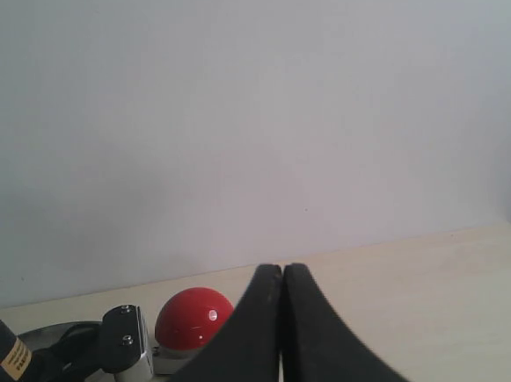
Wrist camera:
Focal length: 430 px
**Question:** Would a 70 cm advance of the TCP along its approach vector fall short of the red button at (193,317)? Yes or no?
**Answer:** no

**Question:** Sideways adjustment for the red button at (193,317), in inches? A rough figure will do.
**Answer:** 4 in left

